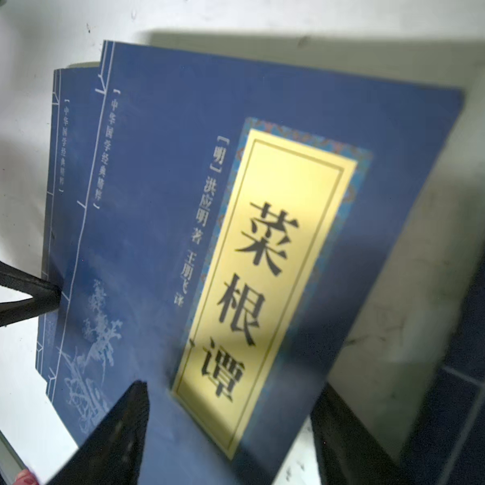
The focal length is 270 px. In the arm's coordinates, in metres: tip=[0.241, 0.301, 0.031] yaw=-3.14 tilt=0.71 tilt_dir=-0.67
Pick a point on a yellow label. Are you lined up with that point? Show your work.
Yellow label: at (292, 182)
Where the gripper would land if lowered vertically: (226, 394)
Offset right in the image ≈ 0.025 m
Offset up in the image ≈ 0.065 m
Image right, in the arm's axes = (cos(yaw), sin(yaw)) = (cos(-3.14), sin(-3.14)) = (-1.000, -0.002)
Image up, in the arm's axes = (-sin(yaw), cos(yaw)) = (0.002, -1.000)
Move = offset right × image right + offset up × image up = 0.025 × (-1.000, -0.002) + 0.065 × (0.002, -1.000) = (-0.025, -0.065) m
Goal = tip + move = (0.241, 0.301) + (-0.025, -0.065) = (0.216, 0.236) m
Length of the move = √((-0.025)² + (-0.065)²) = 0.070 m
Lined up (within 0.02 m)? 0.070 ≥ 0.02, so no
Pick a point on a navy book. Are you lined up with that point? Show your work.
Navy book: at (240, 194)
Where the gripper would land if lowered vertically: (226, 394)
Offset right in the image ≈ 0.009 m
Offset up in the image ≈ 0.063 m
Image right, in the arm's axes = (cos(yaw), sin(yaw)) = (cos(-3.14), sin(-3.14)) = (-1.000, -0.002)
Image up, in the arm's axes = (-sin(yaw), cos(yaw)) = (0.002, -1.000)
Move = offset right × image right + offset up × image up = 0.009 × (-1.000, -0.002) + 0.063 × (0.002, -1.000) = (-0.009, -0.063) m
Goal = tip + move = (0.241, 0.301) + (-0.009, -0.063) = (0.232, 0.238) m
Length of the move = √((-0.009)² + (-0.063)²) = 0.064 m
Lined up (within 0.02 m)? 0.064 ≥ 0.02, so no
